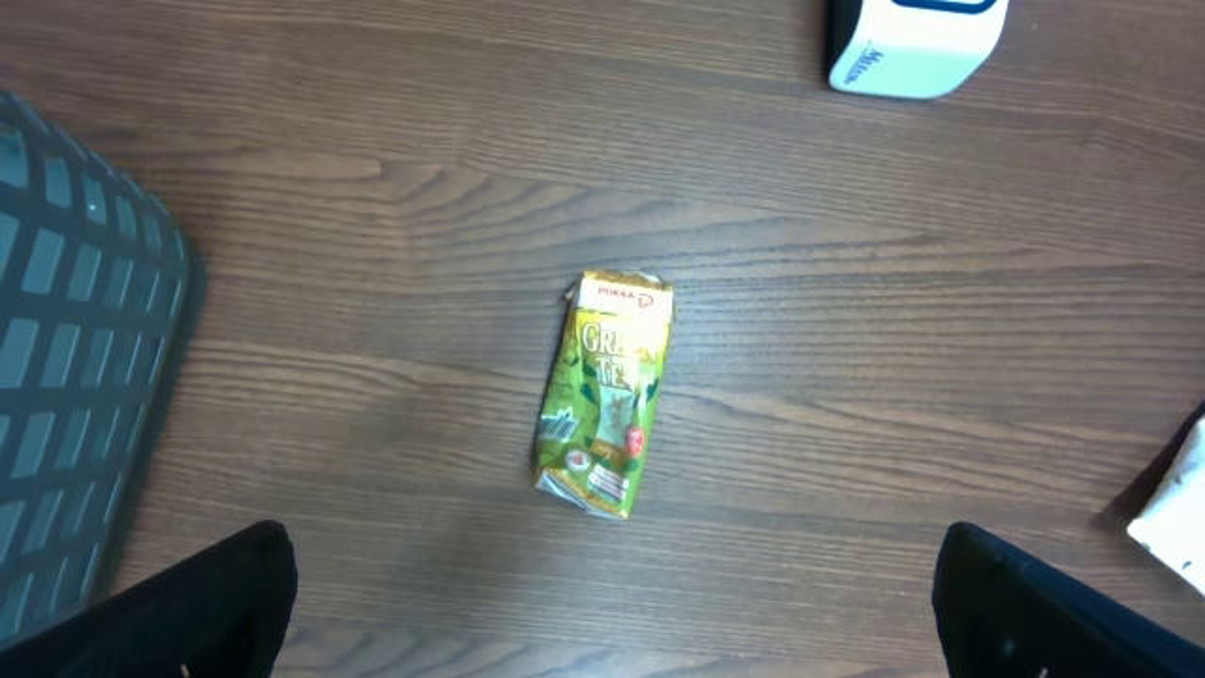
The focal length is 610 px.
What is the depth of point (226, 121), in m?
0.38
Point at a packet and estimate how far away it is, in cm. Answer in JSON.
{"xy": [605, 383], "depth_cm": 33.9}
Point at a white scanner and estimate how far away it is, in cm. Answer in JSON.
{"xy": [910, 46], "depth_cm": 36.5}
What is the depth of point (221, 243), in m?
0.37
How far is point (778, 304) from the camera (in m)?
0.40
